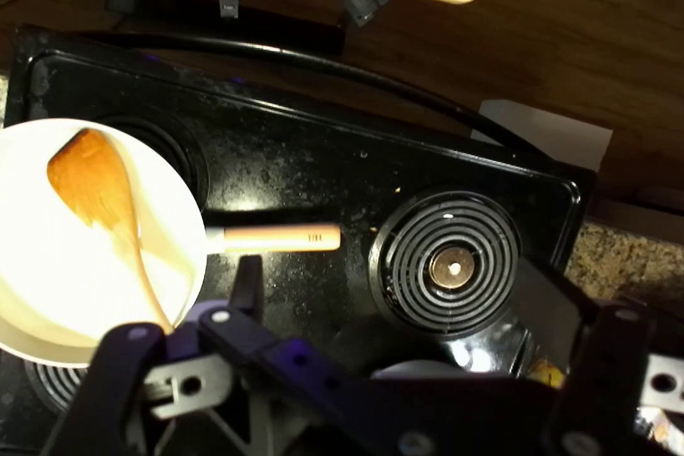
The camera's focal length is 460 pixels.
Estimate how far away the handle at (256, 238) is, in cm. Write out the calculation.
Actual span: about 15.8 cm
Edge pixels: (208, 239), (340, 237)
Span in the image = sqrt((340 - 208)^2 + (239 - 237)^2) = 132 px
Depth = focal length * actual span / span in the image = 460 * 15.8 / 132 = 55.1 cm
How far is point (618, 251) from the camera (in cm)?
72.9
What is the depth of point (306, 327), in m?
0.65
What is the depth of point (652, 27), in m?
1.60
